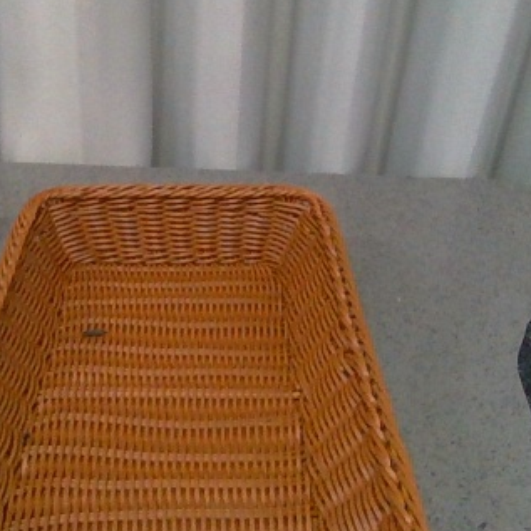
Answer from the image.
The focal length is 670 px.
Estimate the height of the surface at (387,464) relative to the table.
6.3 cm

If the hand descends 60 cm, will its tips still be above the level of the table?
No

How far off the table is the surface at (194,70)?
10.5 cm

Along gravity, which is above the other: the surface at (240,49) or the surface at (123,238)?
The surface at (240,49)

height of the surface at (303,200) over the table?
6.9 cm

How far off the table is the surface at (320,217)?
7.0 cm

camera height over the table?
34.2 cm

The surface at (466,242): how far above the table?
0.0 cm

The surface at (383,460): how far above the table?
6.2 cm

